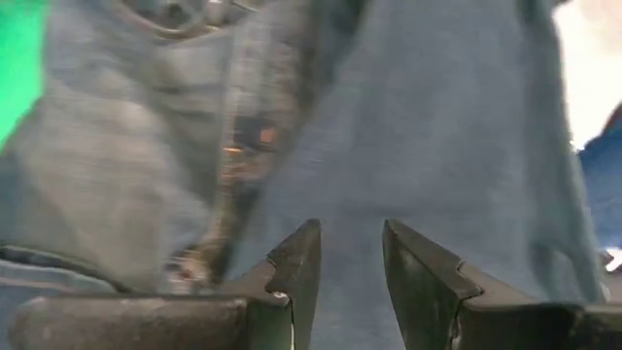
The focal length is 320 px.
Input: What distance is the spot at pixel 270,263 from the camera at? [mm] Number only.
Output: 72
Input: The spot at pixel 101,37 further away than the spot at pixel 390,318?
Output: yes
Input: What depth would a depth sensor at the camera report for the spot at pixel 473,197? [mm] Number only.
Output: 199
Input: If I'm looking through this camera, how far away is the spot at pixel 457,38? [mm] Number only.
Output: 210
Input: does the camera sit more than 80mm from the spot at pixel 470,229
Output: yes
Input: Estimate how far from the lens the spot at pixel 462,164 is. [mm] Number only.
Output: 201
